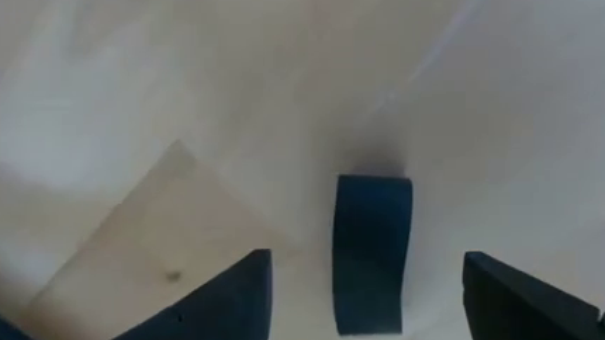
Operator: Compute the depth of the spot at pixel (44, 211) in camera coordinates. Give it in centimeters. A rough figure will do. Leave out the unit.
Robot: 14
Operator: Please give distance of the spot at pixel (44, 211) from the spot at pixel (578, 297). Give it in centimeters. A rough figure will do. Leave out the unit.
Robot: 16
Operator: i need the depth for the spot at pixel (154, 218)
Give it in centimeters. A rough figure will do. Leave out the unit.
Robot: 14
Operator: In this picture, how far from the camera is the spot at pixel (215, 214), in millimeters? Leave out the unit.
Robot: 134
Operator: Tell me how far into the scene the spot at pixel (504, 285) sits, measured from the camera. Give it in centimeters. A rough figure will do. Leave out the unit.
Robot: 8
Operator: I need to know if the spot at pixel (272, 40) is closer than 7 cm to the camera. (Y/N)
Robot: N
